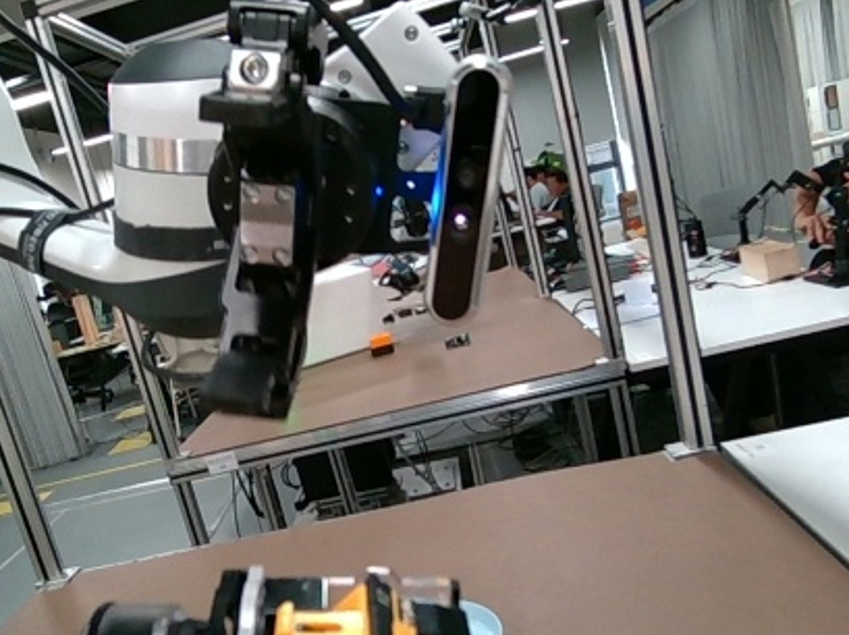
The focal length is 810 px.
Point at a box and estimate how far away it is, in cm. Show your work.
Pixel: (769, 260)
Opposite edges: (741, 267), (797, 253)
Apparent span = √((797 − 741)² + (267 − 253)²) = 58 px
Real span ≈ 17.2 cm
Depth = focal length × real span ÷ apparent span = 810 × 17.2 ÷ 58 = 240.2 cm
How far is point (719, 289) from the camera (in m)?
2.551
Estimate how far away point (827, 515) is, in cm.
100.2
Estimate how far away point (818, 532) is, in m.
0.969
